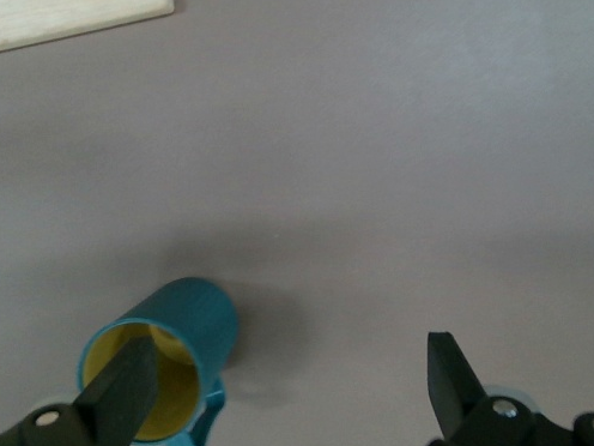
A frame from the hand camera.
A caption banner slides in from one edge of the photo. From which edge, top or bottom, must it come to cover the cup at [188, 315] before the small handle at [198, 438]? top
Suppose the small handle at [198, 438] moved straight down the image without any sideways drift. Would it end up in the right half of the frame? no
Which border of the image, left or right, is farther from the cup at [188, 315]? right
